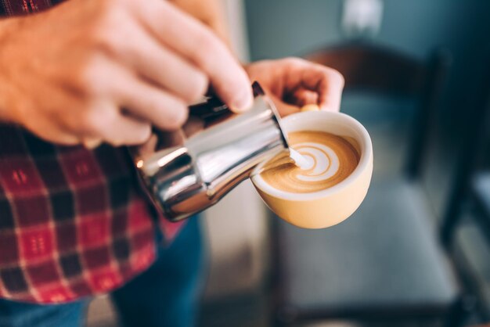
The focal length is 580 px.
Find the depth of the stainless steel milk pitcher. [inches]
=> 17.0
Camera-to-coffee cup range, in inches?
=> 17.7
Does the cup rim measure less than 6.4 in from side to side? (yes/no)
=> Yes.
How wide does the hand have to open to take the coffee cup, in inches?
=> 3.9
